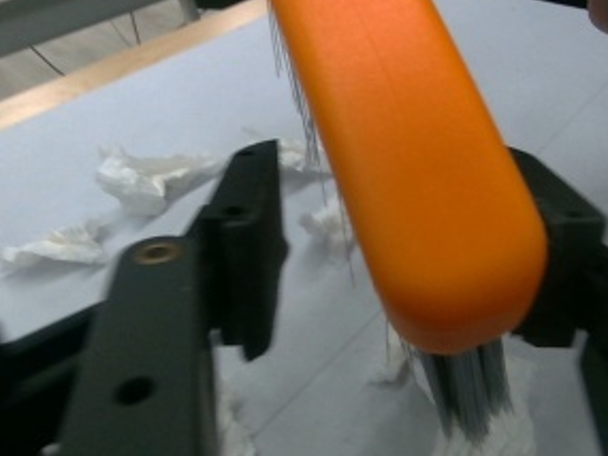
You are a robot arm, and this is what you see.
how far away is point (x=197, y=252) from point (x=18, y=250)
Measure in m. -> 0.189 m
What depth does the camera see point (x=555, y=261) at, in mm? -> 79 mm
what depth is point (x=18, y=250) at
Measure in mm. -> 232 mm
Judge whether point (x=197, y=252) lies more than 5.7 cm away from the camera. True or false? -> true
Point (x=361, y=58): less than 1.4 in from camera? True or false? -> false
